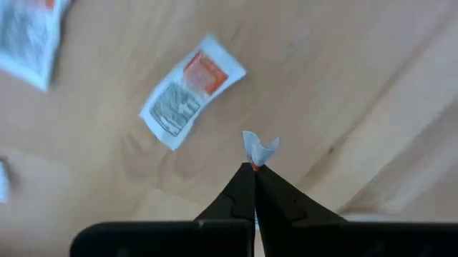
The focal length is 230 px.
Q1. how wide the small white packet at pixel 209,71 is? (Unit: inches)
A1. Approximately 1.0 in

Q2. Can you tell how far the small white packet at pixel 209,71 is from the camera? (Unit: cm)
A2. Approximately 12.3 cm

